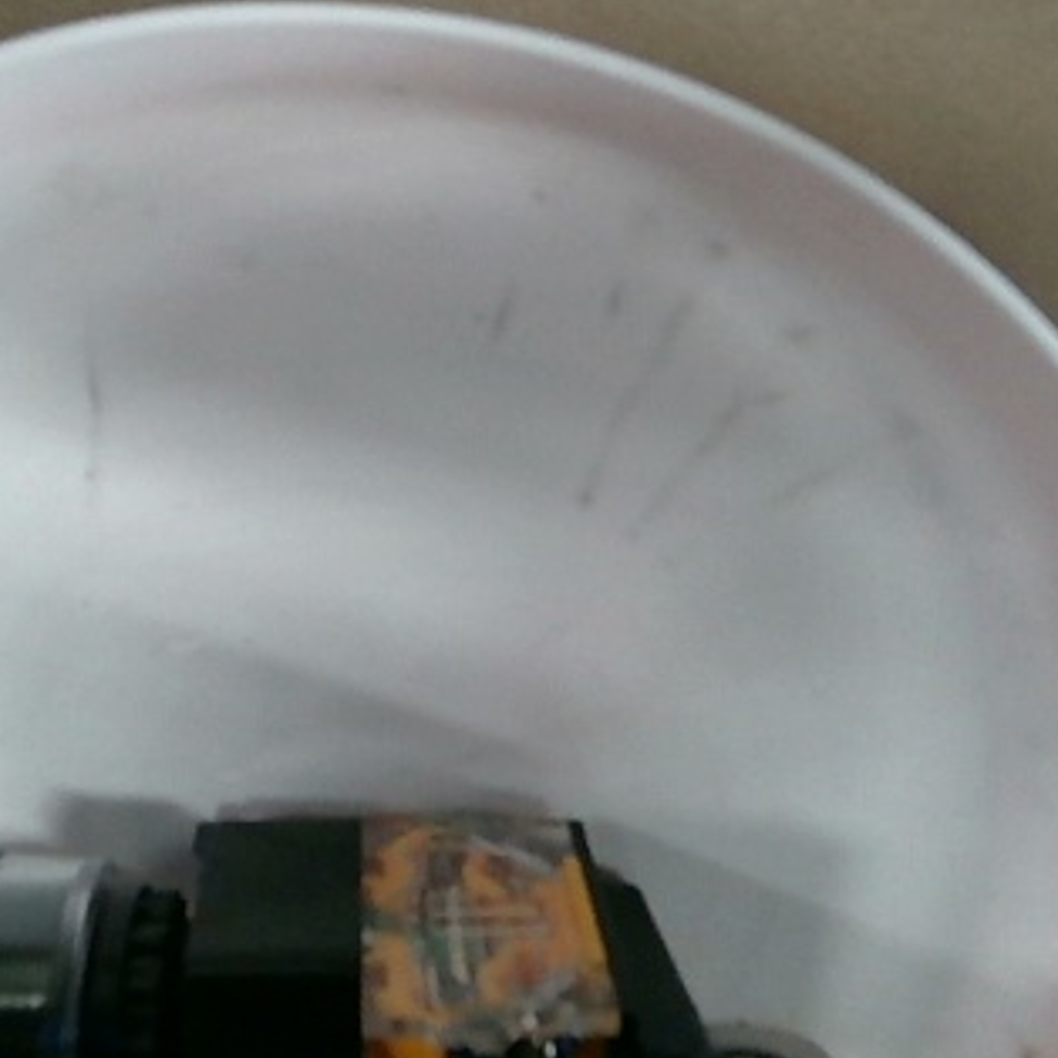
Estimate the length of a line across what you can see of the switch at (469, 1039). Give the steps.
Physical size: about 4.7 cm
Opposite edges: (187, 1039), (702, 1039)
Size in pixels = 702 - 187 = 515 px
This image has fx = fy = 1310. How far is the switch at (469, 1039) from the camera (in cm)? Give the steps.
Distance = focal length * physical size / size in pixels = 1310 * 4.7 / 515 = 12.0 cm
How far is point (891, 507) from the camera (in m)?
0.13
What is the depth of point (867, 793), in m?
0.14
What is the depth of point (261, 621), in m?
0.14
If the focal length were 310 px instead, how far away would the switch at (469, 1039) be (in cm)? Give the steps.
Distance = focal length * physical size / size in pixels = 310 * 4.7 / 515 = 2.8 cm
